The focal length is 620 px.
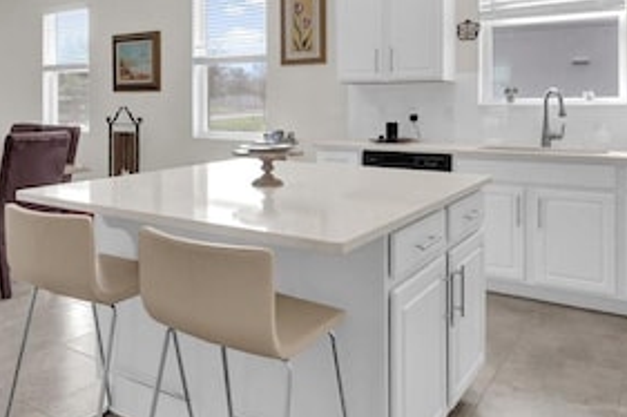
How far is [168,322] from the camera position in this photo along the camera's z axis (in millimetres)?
1628

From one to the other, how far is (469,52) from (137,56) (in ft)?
10.9

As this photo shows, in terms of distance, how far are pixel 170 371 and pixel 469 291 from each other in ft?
3.76

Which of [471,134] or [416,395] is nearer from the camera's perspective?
[416,395]

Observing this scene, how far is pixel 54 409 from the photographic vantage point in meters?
2.43

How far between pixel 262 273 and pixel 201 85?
15.1ft

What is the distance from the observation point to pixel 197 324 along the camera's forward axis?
1.58 meters

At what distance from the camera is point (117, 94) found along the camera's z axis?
6.26 m

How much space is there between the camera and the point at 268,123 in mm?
5436

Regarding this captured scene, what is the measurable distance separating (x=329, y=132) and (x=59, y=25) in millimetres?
3856

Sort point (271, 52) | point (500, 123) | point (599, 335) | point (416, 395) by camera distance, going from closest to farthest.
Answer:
point (416, 395), point (599, 335), point (500, 123), point (271, 52)

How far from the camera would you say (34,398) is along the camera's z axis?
8.21ft

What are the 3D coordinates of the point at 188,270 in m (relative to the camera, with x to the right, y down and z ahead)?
(-0.32, 0.15, 1.54)

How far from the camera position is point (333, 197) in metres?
2.08

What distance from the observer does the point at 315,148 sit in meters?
4.69

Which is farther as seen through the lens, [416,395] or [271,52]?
[271,52]

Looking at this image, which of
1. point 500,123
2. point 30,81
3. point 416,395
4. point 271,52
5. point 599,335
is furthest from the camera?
point 30,81

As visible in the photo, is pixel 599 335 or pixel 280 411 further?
pixel 599 335

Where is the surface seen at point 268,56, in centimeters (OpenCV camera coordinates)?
(-41, -133, 527)

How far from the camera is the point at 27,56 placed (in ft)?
22.9

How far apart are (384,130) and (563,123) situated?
3.90 ft

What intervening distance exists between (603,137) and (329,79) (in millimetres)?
1966

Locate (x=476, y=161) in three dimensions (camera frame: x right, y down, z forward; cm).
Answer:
(96, -32, 401)
